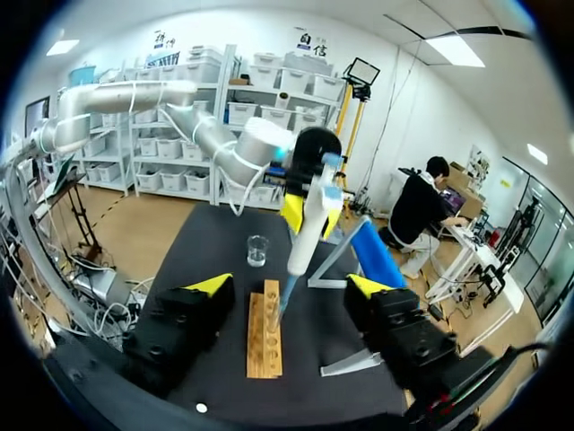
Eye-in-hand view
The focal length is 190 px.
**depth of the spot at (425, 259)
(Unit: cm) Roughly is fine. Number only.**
151

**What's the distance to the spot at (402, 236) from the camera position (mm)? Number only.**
1493

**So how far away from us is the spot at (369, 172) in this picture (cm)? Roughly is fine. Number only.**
256

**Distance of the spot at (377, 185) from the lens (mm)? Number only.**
2699

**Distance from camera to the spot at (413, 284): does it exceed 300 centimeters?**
No

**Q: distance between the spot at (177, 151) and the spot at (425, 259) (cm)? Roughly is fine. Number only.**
287

